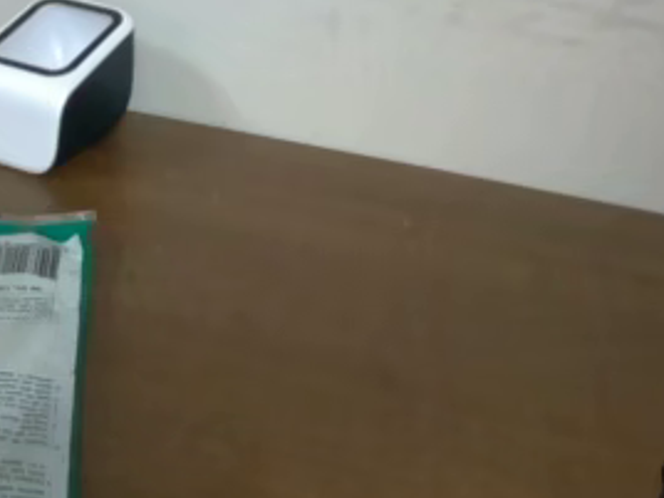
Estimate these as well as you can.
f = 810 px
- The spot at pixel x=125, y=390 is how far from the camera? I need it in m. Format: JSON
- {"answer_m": 0.362}
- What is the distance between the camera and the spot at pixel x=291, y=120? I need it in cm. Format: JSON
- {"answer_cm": 62.6}
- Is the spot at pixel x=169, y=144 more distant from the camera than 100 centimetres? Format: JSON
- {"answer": false}
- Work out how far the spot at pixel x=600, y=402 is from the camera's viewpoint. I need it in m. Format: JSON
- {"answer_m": 0.416}
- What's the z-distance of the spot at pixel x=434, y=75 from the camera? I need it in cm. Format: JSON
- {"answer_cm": 59.3}
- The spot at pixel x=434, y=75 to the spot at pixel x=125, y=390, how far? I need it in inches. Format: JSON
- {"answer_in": 13.5}
